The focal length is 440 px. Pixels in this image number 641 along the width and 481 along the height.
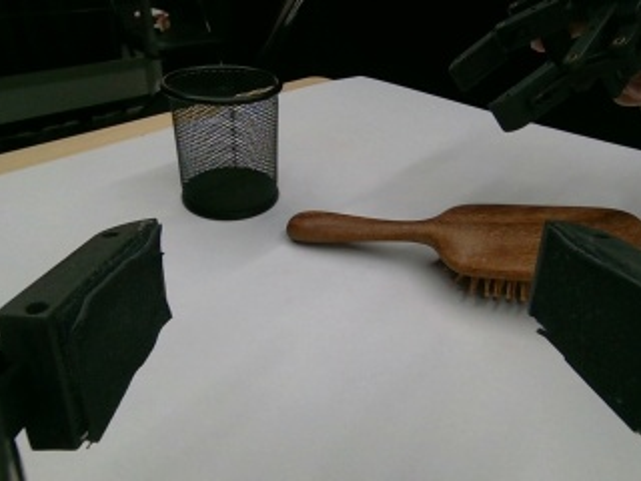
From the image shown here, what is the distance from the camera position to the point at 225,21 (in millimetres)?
2098

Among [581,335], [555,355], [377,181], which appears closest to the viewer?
[581,335]

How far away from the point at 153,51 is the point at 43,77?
40.0 cm

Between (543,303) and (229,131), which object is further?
(229,131)

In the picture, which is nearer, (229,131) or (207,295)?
(207,295)

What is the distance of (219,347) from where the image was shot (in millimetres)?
243

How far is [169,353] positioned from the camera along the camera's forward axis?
0.238m

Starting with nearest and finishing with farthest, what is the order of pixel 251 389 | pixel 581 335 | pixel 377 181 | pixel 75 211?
pixel 581 335
pixel 251 389
pixel 75 211
pixel 377 181

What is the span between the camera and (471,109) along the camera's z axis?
614 millimetres

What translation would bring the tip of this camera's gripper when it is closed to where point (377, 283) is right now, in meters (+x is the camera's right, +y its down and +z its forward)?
(0.029, 0.023, 0.184)

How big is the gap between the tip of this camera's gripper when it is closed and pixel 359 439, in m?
0.126

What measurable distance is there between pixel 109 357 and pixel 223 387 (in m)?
0.158

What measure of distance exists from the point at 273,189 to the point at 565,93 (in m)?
0.218

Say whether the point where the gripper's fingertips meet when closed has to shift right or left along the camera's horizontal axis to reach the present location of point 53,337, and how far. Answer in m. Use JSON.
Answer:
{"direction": "left", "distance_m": 0.048}

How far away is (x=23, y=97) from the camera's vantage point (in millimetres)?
1445

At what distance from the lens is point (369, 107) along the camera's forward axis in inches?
23.41

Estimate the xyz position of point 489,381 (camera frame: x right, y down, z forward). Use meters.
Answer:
(0.092, 0.077, 0.235)

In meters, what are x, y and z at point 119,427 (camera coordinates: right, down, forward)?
(-0.094, 0.088, 0.201)

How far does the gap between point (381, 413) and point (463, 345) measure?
7.1 centimetres

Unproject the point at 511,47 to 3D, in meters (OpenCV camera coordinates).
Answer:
(0.135, -0.136, 0.304)

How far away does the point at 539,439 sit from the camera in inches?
8.24

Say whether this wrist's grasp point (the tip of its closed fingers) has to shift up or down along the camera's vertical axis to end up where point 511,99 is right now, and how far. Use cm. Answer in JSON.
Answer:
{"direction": "up", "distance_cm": 8.8}

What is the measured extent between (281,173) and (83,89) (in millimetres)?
1501

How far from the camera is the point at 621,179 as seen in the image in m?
0.456

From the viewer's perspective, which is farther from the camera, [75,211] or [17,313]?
[75,211]

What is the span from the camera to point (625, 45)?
0.749 ft

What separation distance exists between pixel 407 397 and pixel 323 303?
8.0cm
